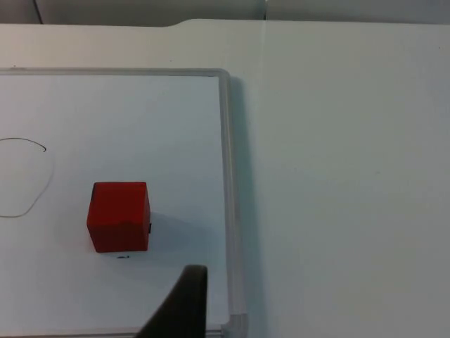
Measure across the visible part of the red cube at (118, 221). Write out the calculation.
Physical size ≈ 6.7 cm
Endpoints: (118, 182), (118, 251)
Size in pixels = 251 - 182 = 69 px
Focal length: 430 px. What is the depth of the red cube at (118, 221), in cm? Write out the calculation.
Distance from the camera = focal length * physical size / size in pixels = 430 * 6.7 / 69 = 41.8 cm
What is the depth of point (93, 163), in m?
0.49
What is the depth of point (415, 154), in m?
0.53
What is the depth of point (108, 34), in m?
0.69
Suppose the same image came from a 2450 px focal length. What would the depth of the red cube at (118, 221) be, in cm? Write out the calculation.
Distance from the camera = focal length * physical size / size in pixels = 2450 * 6.7 / 69 = 237.9 cm
